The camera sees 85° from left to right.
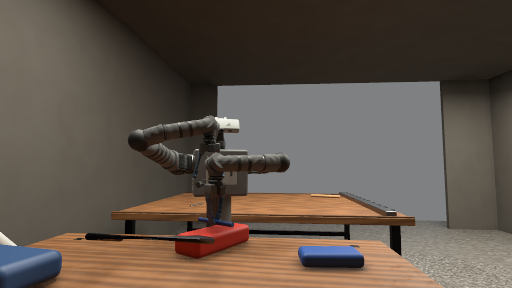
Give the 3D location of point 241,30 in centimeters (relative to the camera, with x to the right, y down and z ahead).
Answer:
(-19.2, -150.0, 371.6)

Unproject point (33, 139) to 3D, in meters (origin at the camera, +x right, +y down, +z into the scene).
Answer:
(-1.786, -0.036, 2.256)

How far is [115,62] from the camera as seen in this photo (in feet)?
11.116

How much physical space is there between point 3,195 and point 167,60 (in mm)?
3305

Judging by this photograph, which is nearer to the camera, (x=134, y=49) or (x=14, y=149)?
(x=14, y=149)

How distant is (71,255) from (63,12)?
2.434 meters

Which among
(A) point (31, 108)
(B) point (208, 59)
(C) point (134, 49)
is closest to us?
(A) point (31, 108)

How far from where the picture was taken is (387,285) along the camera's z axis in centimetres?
83.7

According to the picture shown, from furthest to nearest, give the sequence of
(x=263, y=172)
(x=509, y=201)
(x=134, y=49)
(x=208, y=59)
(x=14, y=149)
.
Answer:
(x=509, y=201), (x=208, y=59), (x=134, y=49), (x=14, y=149), (x=263, y=172)

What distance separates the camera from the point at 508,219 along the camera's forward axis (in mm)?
5220

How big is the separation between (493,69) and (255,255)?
6.197 metres

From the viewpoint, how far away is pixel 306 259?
3.189 ft

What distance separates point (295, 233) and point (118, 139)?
8.136ft

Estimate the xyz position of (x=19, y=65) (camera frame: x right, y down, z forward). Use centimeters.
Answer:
(-179.8, -59.7, 213.6)

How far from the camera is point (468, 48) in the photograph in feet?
13.931

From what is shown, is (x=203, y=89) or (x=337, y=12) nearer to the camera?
(x=337, y=12)

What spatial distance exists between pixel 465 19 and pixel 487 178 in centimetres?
367.7

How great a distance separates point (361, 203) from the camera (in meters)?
2.595

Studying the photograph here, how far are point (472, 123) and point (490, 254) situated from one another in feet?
9.319

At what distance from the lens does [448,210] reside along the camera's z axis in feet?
18.277

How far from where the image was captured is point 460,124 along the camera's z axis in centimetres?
568.5

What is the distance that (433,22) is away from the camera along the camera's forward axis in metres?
3.491

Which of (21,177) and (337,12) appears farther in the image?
(337,12)
